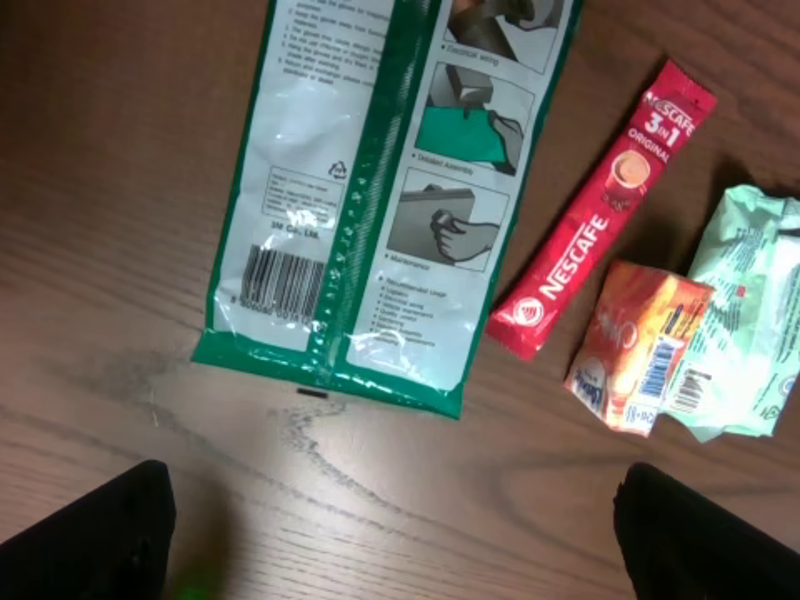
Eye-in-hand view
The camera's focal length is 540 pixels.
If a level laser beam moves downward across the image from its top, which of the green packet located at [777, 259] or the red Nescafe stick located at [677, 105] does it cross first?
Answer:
the red Nescafe stick
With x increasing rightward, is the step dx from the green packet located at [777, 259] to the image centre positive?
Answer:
no
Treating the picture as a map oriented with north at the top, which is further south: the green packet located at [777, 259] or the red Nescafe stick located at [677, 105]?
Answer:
the green packet
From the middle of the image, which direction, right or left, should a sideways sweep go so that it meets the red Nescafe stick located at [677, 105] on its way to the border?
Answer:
right
